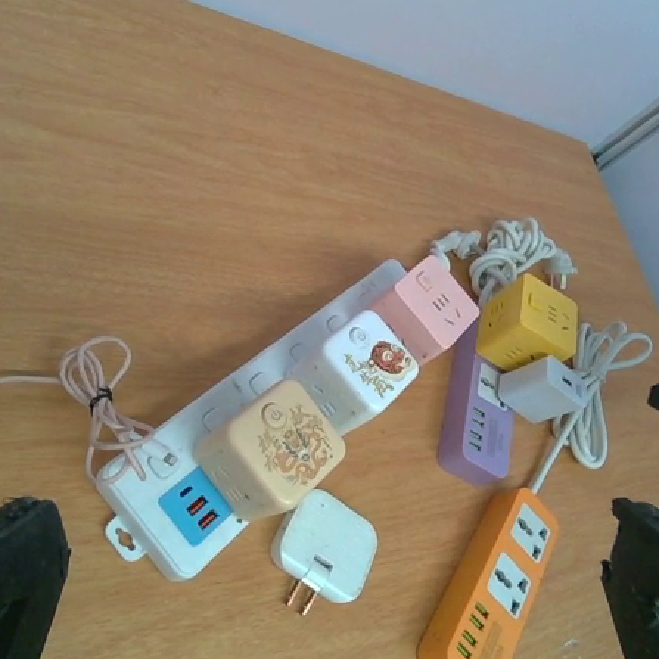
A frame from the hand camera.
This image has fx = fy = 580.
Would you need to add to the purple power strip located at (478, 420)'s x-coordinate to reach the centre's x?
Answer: No
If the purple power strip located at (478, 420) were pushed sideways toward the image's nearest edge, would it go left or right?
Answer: Right
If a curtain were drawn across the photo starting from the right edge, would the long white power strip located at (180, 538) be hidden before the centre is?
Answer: No
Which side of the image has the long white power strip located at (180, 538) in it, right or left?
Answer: Left
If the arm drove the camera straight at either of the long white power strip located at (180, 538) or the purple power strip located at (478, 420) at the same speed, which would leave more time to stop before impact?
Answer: The purple power strip
